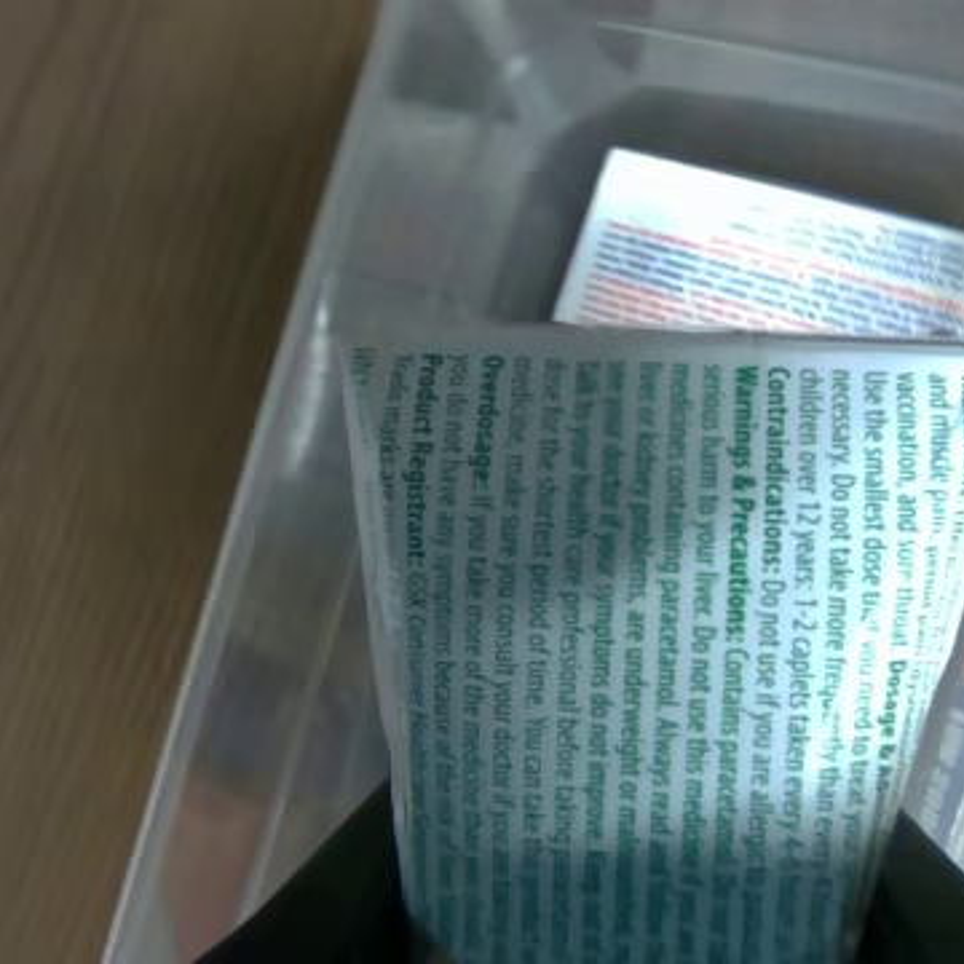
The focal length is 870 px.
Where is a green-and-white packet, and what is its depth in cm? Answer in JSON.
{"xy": [678, 512], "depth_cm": 6.4}
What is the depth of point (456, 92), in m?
0.246
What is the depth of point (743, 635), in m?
0.064
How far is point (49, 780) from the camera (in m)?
0.274
